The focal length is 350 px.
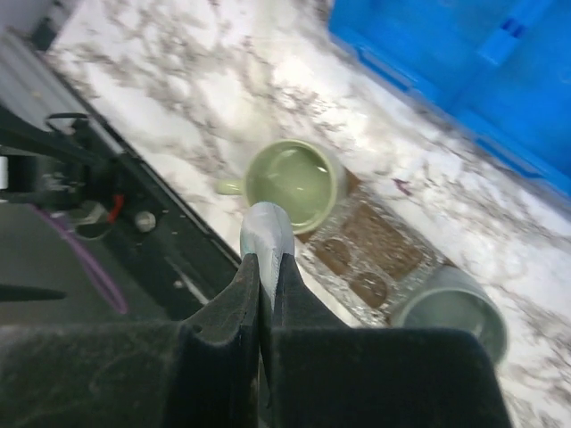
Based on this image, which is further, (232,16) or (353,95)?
(232,16)

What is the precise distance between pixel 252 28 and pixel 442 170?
0.297m

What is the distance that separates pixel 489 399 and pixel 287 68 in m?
0.459

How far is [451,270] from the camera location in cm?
34.7

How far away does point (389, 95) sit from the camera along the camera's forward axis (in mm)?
413

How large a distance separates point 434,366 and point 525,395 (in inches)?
19.03

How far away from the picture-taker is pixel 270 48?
44.4 cm

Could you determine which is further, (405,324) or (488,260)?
(488,260)

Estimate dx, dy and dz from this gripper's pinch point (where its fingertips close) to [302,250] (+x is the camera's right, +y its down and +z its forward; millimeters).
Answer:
(20, 13, 195)

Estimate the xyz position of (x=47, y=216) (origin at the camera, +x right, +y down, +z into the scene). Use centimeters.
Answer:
(-37.2, 0.0, 53.5)

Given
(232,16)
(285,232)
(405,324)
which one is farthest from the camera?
(232,16)

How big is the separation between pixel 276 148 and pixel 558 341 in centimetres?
37.8

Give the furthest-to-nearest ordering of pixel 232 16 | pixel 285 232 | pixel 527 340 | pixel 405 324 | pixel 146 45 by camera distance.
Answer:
pixel 146 45, pixel 232 16, pixel 527 340, pixel 405 324, pixel 285 232

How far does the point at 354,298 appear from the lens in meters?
0.332

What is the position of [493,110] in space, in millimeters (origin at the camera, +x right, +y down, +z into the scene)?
(228, -118, 385)

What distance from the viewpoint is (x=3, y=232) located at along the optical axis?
1.846ft

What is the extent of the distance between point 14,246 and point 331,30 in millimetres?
579

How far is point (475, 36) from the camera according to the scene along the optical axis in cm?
38.4

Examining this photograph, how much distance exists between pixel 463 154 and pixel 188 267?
1.245 feet

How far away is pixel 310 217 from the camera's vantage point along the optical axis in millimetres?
404

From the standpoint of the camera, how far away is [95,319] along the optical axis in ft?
1.742

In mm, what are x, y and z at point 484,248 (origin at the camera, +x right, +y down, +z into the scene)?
(225, 36, 398)

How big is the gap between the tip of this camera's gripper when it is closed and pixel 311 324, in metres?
0.073

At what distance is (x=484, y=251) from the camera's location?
1.306 ft

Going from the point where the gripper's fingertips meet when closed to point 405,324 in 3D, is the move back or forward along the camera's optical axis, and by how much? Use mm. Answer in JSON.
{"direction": "forward", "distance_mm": 165}

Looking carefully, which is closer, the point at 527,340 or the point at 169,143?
the point at 527,340

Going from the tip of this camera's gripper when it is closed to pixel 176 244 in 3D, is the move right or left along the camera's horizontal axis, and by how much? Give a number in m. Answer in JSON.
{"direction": "left", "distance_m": 0.152}
